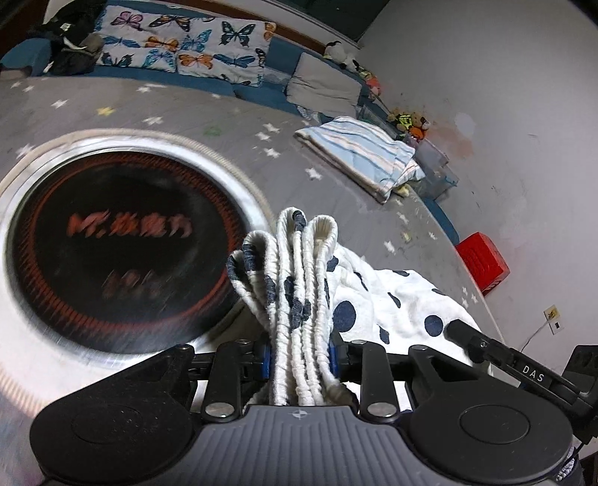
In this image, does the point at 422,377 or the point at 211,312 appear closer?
the point at 422,377

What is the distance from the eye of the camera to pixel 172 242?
220 mm

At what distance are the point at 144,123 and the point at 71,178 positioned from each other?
138 mm

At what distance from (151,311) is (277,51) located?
2039mm

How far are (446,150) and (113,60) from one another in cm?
226.2

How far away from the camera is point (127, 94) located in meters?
0.306

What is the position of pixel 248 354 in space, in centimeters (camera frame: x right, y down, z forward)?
(-2.0, 3.6, 10.2)

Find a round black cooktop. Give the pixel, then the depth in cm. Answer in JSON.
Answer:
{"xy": [120, 243], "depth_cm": 19.1}

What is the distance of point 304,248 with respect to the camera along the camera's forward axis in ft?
0.421

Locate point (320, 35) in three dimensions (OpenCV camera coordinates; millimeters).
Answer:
(188, -2193, 2011)

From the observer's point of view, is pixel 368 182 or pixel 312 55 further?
pixel 312 55

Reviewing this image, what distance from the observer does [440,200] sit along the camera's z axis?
183.9cm

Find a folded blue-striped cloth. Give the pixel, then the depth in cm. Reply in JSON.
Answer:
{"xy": [359, 153], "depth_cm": 47.1}

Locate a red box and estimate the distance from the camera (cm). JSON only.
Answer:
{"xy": [482, 262], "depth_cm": 128.2}

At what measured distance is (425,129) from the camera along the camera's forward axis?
186.4 centimetres

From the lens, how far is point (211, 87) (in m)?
1.241

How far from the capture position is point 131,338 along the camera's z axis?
0.513ft

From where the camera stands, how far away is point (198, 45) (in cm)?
121.4

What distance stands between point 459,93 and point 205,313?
2.322 meters

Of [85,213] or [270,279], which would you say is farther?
[85,213]
